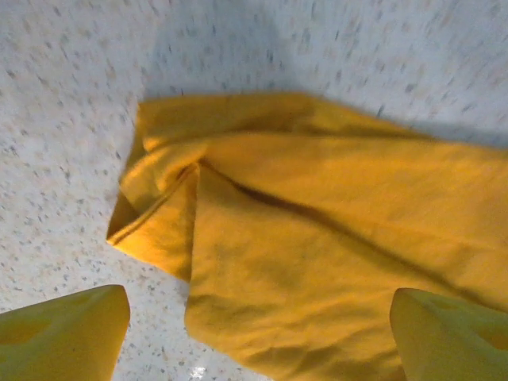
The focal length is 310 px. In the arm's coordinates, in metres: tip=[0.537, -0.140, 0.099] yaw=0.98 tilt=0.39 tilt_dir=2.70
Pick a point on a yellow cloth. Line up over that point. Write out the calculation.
Yellow cloth: pixel (297, 206)
Spot straight below the gripper: (267, 245)
Offset right in the picture: about 0.015 m
Offset up in the picture: about 0.020 m
Picture right, in the arm's axes = (cos(yaw), sin(yaw)) = (cos(0.98), sin(0.98)) = (0.557, 0.830)
Picture up, in the arm's axes = (-sin(yaw), cos(yaw)) = (-0.830, 0.557)
Move = offset right * picture right + offset up * picture up = 0.015 * (0.557, 0.830) + 0.020 * (-0.830, 0.557) = (-0.008, 0.024) m
New position = tip + move = (0.537, -0.140) + (-0.008, 0.024) = (0.529, -0.116) m
Distance to move = sqrt((-0.008)^2 + 0.024^2) = 0.025 m
Lined up before the move (within 0.02 m)? 0.025 >= 0.02, so no
